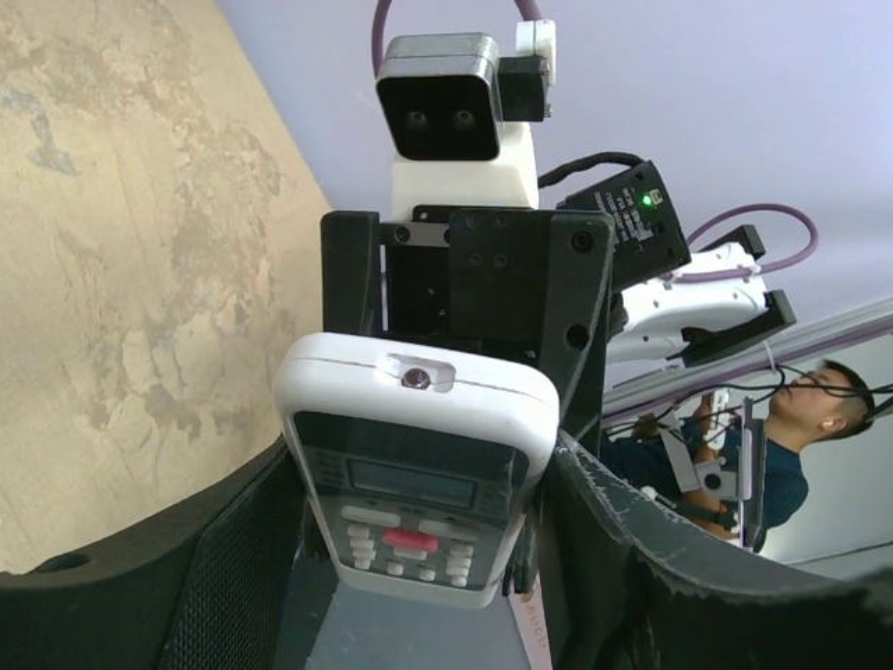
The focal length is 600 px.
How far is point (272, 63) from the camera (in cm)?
71.2
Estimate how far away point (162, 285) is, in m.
0.425
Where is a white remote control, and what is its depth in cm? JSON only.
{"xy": [419, 425], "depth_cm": 10.7}
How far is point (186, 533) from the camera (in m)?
0.085
